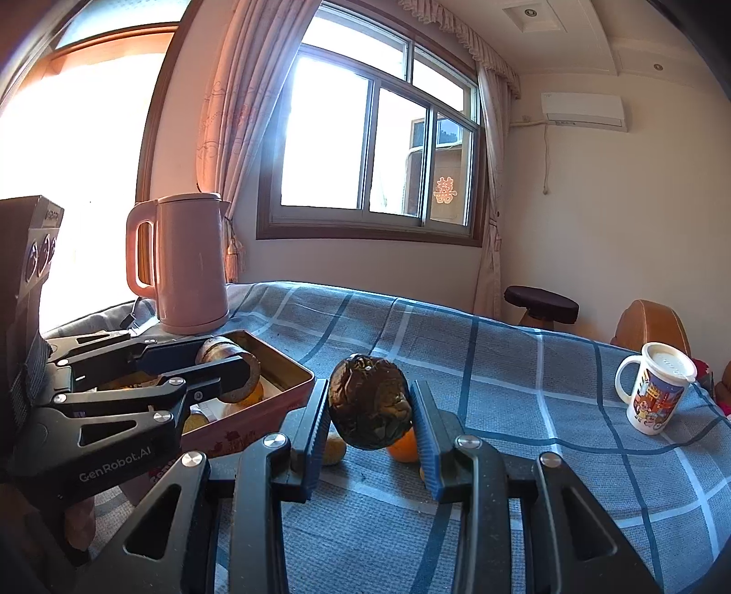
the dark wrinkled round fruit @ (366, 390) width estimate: 0.03 meters
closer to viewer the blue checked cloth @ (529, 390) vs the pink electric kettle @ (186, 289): the blue checked cloth
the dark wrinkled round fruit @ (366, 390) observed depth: 0.10 meters
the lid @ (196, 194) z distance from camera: 0.35 meters
